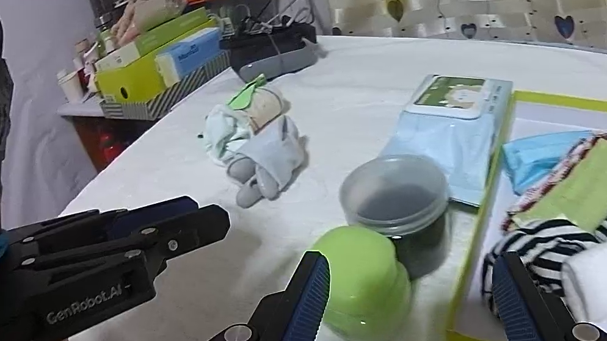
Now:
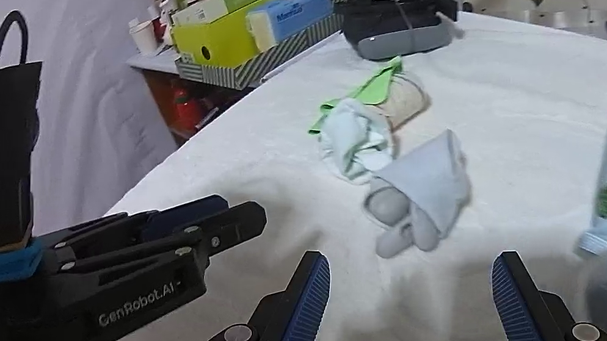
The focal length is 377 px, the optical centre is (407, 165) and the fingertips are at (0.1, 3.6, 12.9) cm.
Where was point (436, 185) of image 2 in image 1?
[270, 148]
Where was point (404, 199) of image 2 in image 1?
[250, 162]
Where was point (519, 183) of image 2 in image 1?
[344, 149]
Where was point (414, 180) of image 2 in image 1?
[257, 148]
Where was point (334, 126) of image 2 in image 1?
[210, 126]
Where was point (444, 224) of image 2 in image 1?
[281, 178]
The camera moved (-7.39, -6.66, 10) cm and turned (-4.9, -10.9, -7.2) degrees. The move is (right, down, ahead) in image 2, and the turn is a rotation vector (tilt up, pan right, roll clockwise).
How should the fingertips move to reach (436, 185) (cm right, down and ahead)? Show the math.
In image 1: (270, 148)
Lens distortion: too large to triangulate
Depth ≈ 23.7 cm
Right of the camera = (x - centre x) · depth / focal length = (436 - 407) · 23.7 / 377 = 1.8 cm
Down from the camera = (y - centre y) · depth / focal length = (185 - 165) · 23.7 / 377 = 1.3 cm
Offset = (right, down, depth) - fingertips = (1.8, 1.3, 23.7) - (0.1, 3.6, 12.9) = (1.7, -2.3, 10.8) cm
Between the fingers? no
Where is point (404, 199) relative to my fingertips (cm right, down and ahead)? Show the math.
In image 1: (250, 162)
Lens distortion: small
With the camera's turn undone = (250, 162) rotated by (4.9, 10.9, 7.2) degrees = (332, 116)
Parallax in y = 116 - 199 = -83 px
Pixels from centre = 116 - 165 = -49 px
Depth = (focal length · move down - pixels from centre · move ahead) / parallax = (377 · (-6.66) - (-49) · 10) / (-83) = (-2510.82 - (-490)) / (-83) = -2020.82 / (-83) = 24.3 cm
Right of the camera = (x - centre x) · depth / focal length = (404 - 407) · 24.3 / 377 = -0.2 cm
Down from the camera = (y - centre y) · depth / focal length = (199 - 165) · 24.3 / 377 = 2.2 cm
Offset = (right, down, depth) - fingertips = (-0.2, 2.2, 24.3) - (0.1, 3.6, 12.9) = (-0.3, -1.4, 11.4) cm
Between the fingers? no
